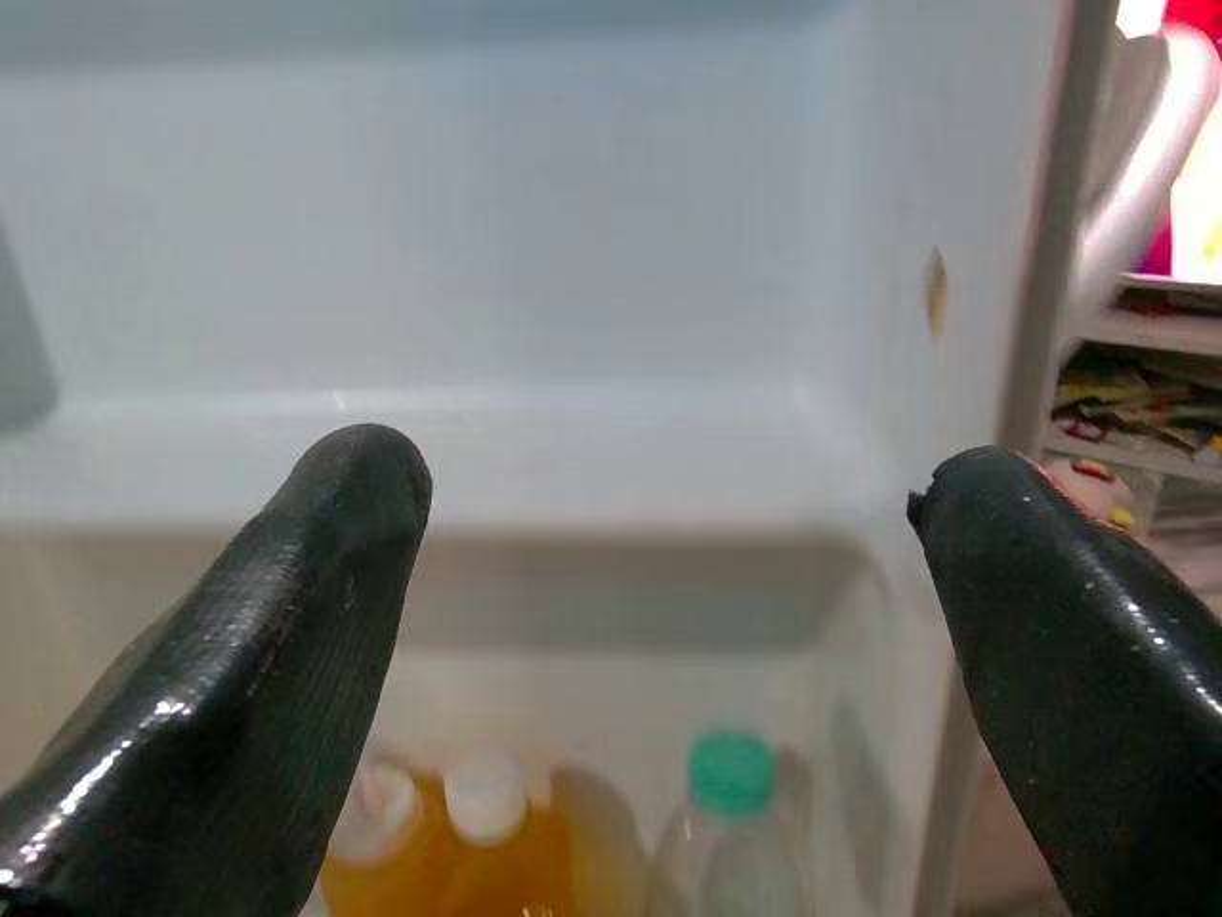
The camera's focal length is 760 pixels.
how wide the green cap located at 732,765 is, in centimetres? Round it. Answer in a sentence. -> Measured across, the green cap located at 732,765 comes to 3 cm.
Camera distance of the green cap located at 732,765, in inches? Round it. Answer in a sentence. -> The estimated depth of the green cap located at 732,765 from the camera is 10 in.
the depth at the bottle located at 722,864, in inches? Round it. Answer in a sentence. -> In this image, the depth of the bottle located at 722,864 is roughly 11 in.
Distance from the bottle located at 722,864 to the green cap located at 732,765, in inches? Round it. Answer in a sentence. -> The real-world distance between the green cap located at 732,765 and the bottle located at 722,864 is approximately 2 in.
